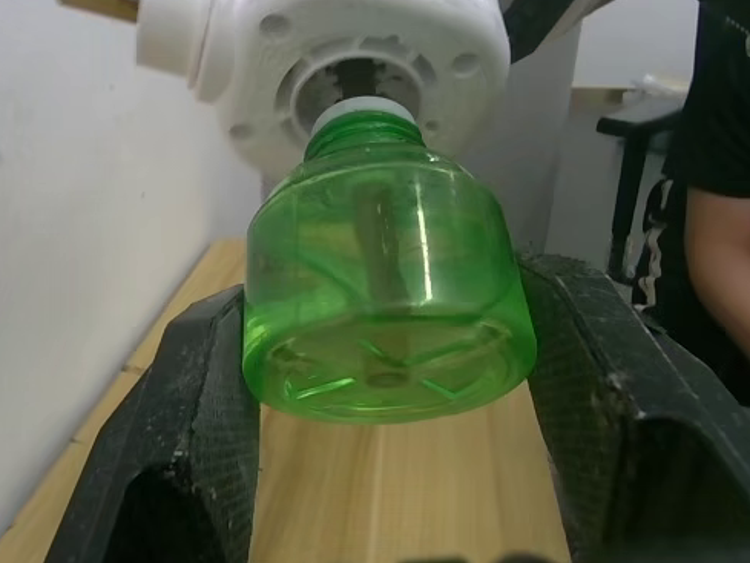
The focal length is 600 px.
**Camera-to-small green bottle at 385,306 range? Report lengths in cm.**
7.6 cm

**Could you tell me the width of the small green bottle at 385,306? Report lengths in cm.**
4.0 cm

